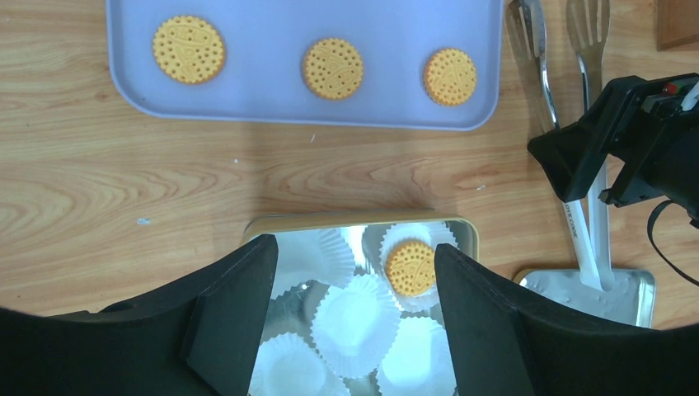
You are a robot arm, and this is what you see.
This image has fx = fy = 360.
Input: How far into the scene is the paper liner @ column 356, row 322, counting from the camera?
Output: ~293 millimeters
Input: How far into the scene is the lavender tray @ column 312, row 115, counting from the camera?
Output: ~291 millimeters
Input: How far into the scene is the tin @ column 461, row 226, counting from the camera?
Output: ~285 millimeters
